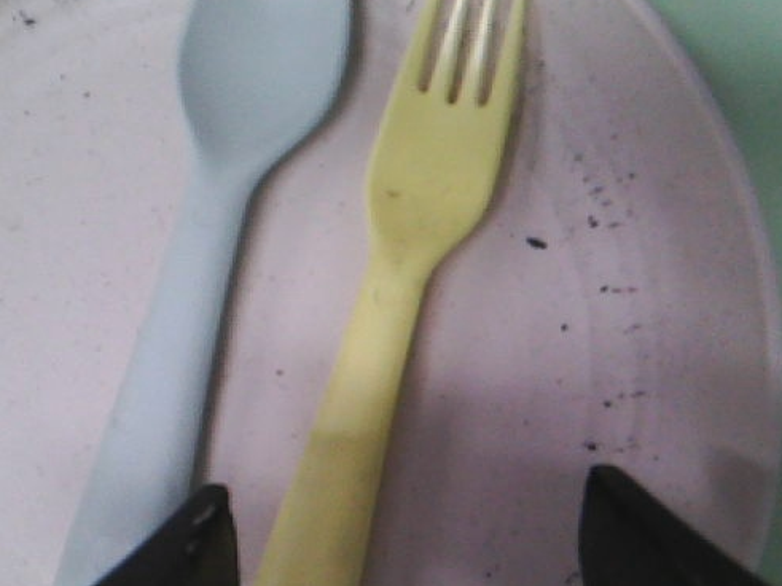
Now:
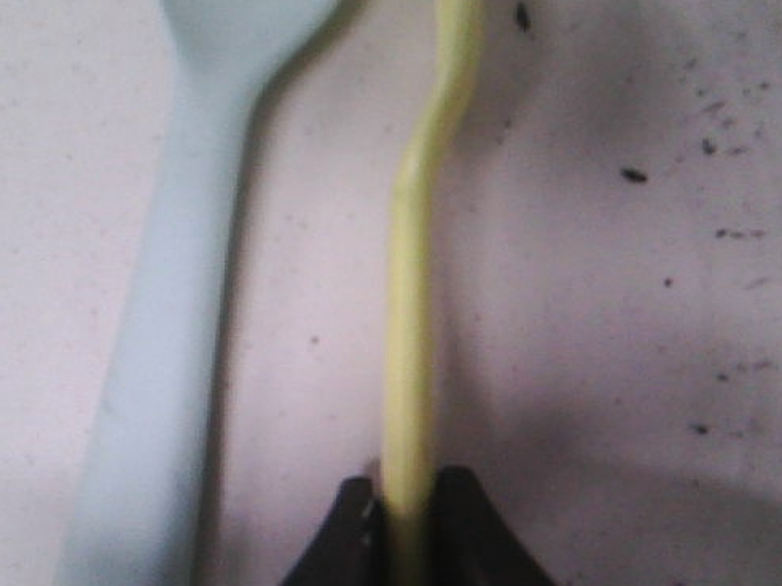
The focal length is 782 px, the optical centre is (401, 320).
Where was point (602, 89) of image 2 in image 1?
[510, 177]
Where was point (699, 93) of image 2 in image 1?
[584, 180]
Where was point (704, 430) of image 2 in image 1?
[594, 447]
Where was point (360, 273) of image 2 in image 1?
[319, 318]
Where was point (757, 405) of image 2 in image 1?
[634, 425]
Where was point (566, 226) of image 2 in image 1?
[483, 283]
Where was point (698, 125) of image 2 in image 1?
[584, 204]
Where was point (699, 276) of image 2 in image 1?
[587, 322]
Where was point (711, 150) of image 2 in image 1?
[594, 224]
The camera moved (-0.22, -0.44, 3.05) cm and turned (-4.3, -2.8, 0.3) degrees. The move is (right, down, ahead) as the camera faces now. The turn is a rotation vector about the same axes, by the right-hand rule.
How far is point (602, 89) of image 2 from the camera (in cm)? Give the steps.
Same point in image 1: (510, 177)
Lens distortion: small
With the camera's turn undone = (510, 177) rotated by (4.3, 2.8, -0.3) degrees = (551, 113)
Disparity in x = 551 − 602 = -51 px
Pixels from centre = 551 − 401 = 150 px
Depth = (focal length × move right − pixels from centre × move ahead) ÷ disparity = (782 × (-0.22) − 150 × 3.05) ÷ (-51) = (-172.04 − 457.5) ÷ (-51) = -629.54 ÷ (-51) = 12.3 cm
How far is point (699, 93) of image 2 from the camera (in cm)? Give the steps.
Same point in image 1: (584, 180)
Lens distortion: small
With the camera's turn undone = (584, 180) rotated by (4.3, 2.8, -0.3) degrees = (627, 115)
Disparity in x = 627 − 699 = -72 px
Pixels from centre = 627 − 401 = 226 px
Depth = (focal length × move right − pixels from centre × move ahead) ÷ disparity = (782 × (-0.22) − 226 × 3.05) ÷ (-72) = (-172.04 − 689.3) ÷ (-72) = -861.34 ÷ (-72) = 12.0 cm
